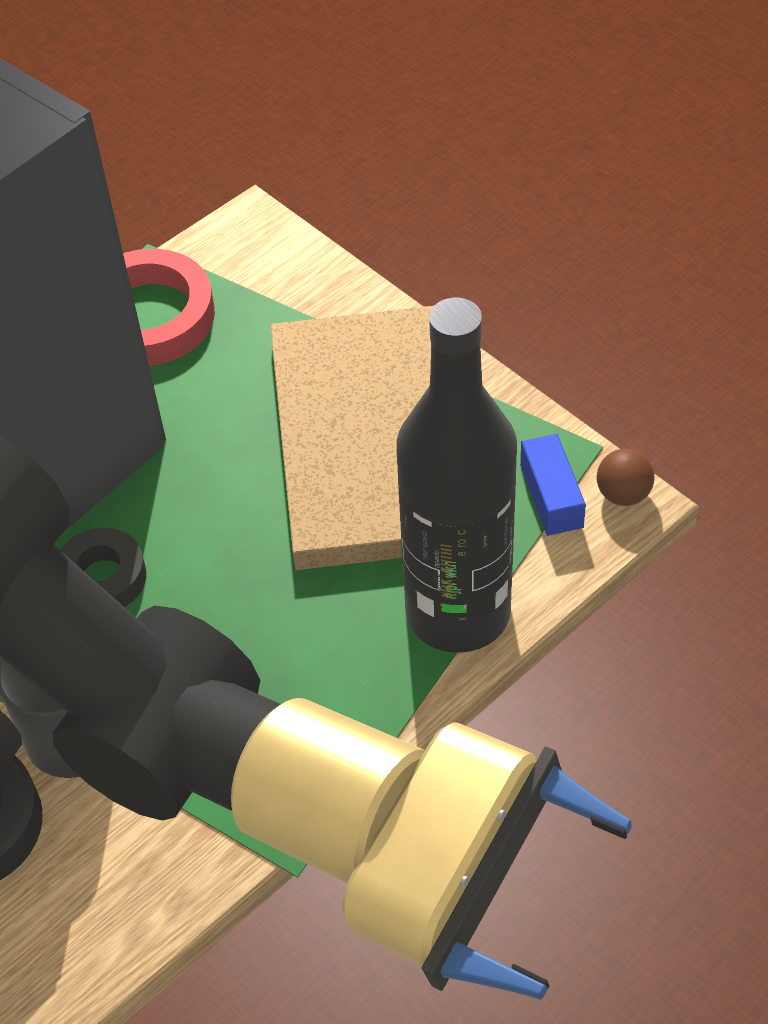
Question: How long would a straight line from the ball near (625, 477) to the bottle near (457, 493) be?
Answer: 23 cm.

Question: does the bottle near (457, 493) sit closer to the lens than the block near (552, 484) does
True or false?
Answer: True.

Question: Please determine whether the box near (347, 428) is closer to the camera than the point at (14, 783). True or false?
Answer: False.

Question: Work out which of the point at (27, 423) and the point at (731, 376) is closer to the camera.
Answer: The point at (27, 423).

